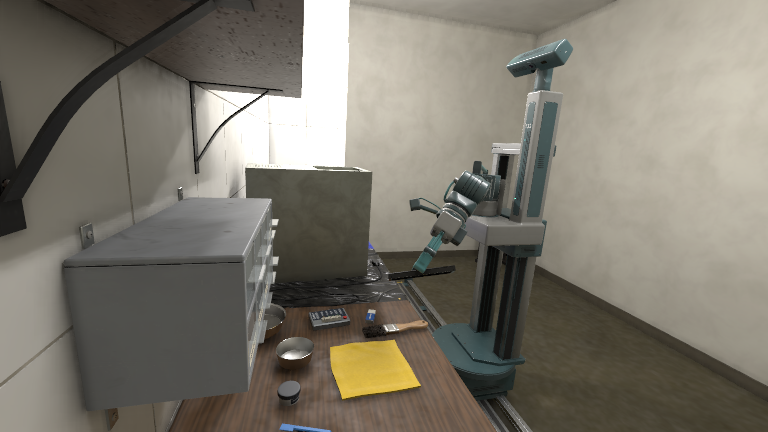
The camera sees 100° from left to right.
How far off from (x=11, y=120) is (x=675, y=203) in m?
3.001

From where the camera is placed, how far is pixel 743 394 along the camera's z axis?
1803 millimetres

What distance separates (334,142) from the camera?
2.445 m

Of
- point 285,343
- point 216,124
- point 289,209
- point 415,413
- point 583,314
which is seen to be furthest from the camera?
point 583,314

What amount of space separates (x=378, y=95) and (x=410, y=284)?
1.866m

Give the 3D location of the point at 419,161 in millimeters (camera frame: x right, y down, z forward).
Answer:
(382, -587, 3471)

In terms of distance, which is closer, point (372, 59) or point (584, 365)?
point (584, 365)

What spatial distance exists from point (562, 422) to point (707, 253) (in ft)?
4.869

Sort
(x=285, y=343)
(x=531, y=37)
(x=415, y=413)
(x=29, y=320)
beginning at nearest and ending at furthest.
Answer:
(x=29, y=320) → (x=415, y=413) → (x=285, y=343) → (x=531, y=37)

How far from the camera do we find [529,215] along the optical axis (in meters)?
1.349

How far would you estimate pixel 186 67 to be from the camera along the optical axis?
0.524 m

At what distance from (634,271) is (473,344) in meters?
1.674

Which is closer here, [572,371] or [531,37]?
[572,371]

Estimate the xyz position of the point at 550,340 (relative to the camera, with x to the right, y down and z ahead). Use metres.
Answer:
(1.143, 0.854, 2.214)

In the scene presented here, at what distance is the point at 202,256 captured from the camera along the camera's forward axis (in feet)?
1.101

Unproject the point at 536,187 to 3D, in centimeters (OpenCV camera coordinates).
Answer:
(62.8, -11.7, 132.8)

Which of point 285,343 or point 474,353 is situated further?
point 474,353

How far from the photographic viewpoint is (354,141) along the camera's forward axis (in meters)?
3.256

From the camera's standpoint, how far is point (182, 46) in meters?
0.399

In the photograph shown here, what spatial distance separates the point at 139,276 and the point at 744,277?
9.186ft

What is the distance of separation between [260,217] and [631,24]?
3263 millimetres

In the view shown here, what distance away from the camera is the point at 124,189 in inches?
16.34

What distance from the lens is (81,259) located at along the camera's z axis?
1.014ft
